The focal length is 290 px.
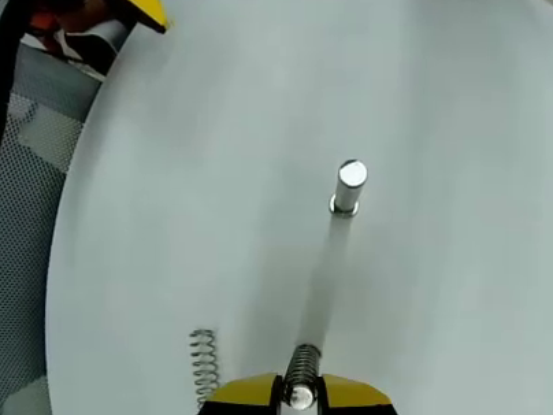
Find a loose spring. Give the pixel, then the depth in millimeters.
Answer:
(203,363), 155 millimeters

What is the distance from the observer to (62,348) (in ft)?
0.57

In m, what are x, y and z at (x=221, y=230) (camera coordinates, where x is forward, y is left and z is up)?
(0.173, 0.034, -0.014)

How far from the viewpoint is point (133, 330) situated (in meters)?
0.17

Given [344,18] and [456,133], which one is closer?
[456,133]

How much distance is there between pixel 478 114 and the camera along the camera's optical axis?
0.545 ft

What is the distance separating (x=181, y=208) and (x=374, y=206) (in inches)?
4.71

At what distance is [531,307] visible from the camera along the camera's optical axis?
13.0 centimetres

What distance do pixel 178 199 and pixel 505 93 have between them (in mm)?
262

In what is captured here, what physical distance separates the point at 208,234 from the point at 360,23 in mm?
202

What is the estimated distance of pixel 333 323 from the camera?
15.0 cm

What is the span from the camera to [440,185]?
15.9 cm

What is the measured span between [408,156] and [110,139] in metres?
0.22

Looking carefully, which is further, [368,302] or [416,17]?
[416,17]

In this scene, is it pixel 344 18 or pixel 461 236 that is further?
pixel 344 18

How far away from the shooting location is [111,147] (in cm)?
20.6

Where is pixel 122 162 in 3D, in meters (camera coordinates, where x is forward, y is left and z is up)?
(0.200, 0.118, 0.038)

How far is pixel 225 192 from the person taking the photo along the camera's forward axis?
179 mm
